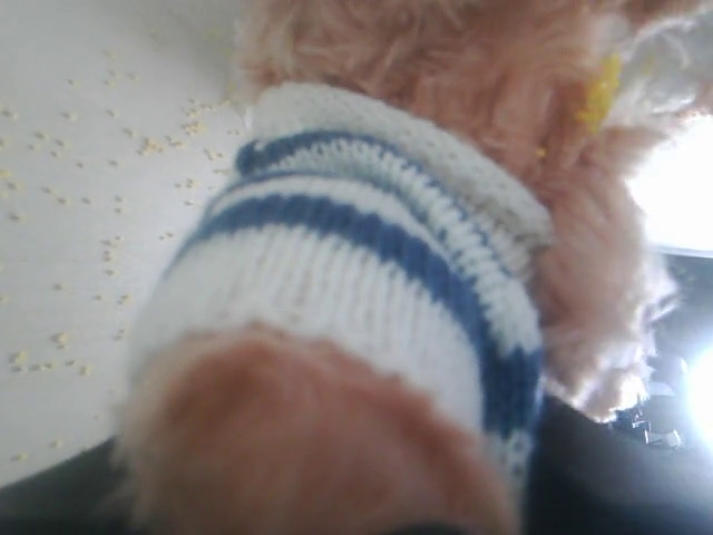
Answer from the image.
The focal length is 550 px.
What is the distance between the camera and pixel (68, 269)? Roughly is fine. around 17 centimeters
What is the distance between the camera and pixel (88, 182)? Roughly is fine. around 17 centimeters
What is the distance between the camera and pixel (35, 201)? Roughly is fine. around 16 centimeters
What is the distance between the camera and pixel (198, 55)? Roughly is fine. around 21 centimeters
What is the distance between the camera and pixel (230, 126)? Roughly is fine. around 23 centimeters
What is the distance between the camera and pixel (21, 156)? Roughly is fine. around 15 centimeters
